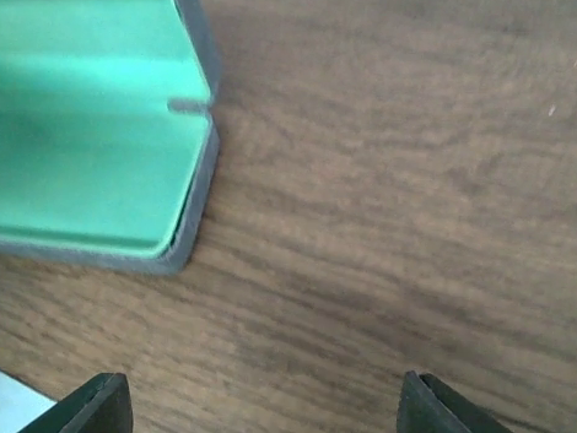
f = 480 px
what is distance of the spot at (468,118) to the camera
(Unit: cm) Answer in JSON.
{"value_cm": 19.4}

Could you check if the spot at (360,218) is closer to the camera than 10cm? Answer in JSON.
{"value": false}

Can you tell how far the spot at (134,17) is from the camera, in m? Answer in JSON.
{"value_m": 0.162}

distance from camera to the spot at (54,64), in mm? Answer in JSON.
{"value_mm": 194}

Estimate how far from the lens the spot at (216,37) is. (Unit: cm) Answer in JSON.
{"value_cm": 23.1}

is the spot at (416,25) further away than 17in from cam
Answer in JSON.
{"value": false}

